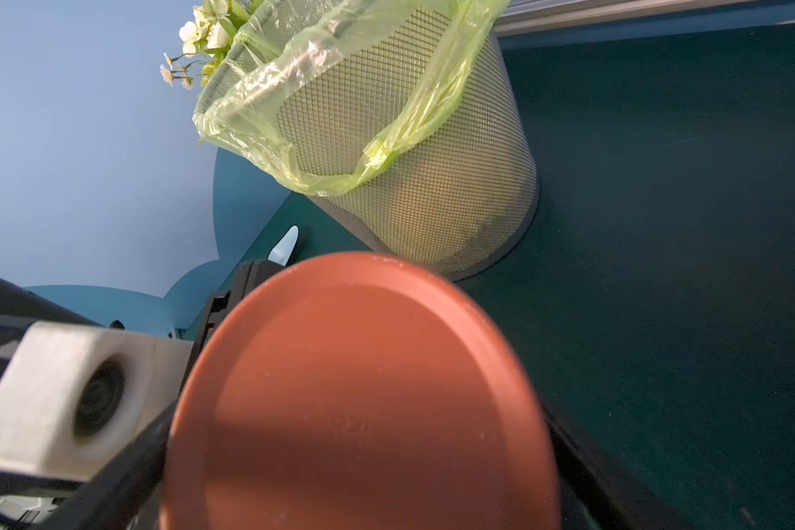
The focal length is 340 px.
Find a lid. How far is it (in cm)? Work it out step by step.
Pixel: (360, 419)
Edge pixels: (182, 394), (534, 394)
Apparent span = 534 - 182 = 352 px
True span ≈ 7.8 cm
Distance = focal length · true span / apparent span = 340 · 7.8 / 352 = 7.5 cm
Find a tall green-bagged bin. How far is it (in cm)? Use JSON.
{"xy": [357, 94], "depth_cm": 20.9}
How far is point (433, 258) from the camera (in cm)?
35.2
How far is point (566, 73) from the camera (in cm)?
43.7
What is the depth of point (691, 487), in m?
0.203
